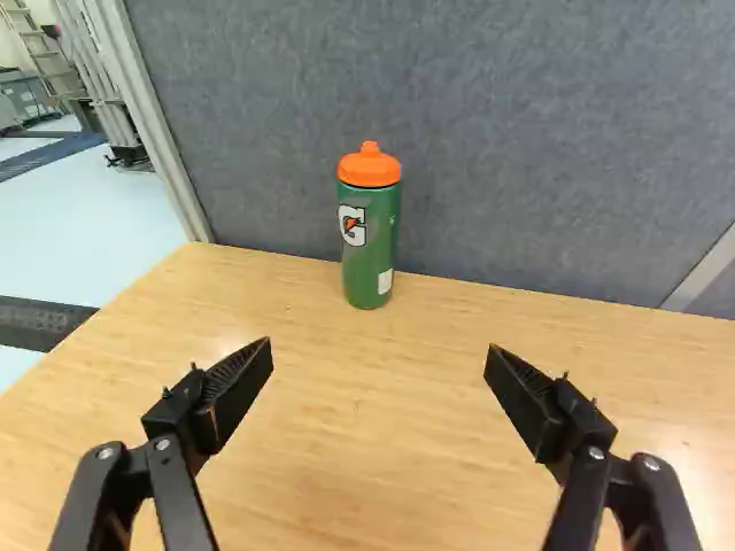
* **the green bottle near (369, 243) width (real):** 68 millimetres
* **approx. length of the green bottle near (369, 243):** 217 millimetres
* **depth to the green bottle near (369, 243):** 328 millimetres
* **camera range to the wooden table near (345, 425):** 284 millimetres
